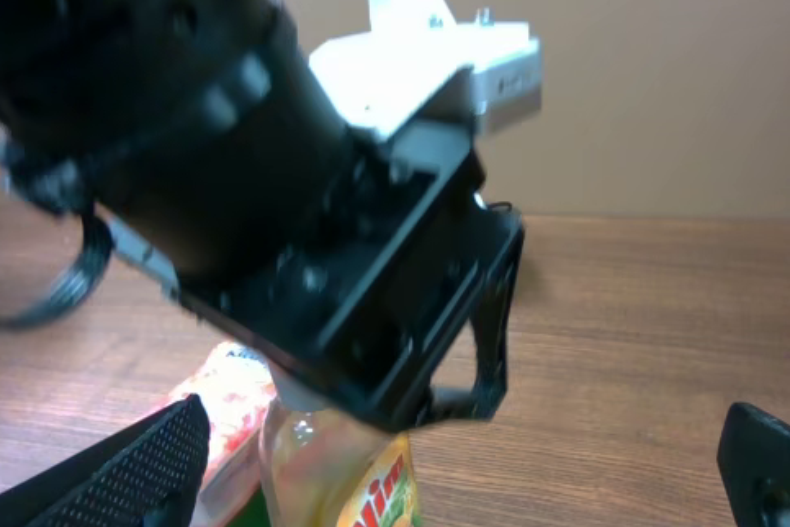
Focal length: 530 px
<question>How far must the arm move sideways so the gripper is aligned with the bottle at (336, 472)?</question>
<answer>4.3 centimeters to the left</answer>
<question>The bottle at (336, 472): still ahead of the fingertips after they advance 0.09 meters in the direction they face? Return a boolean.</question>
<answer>False</answer>
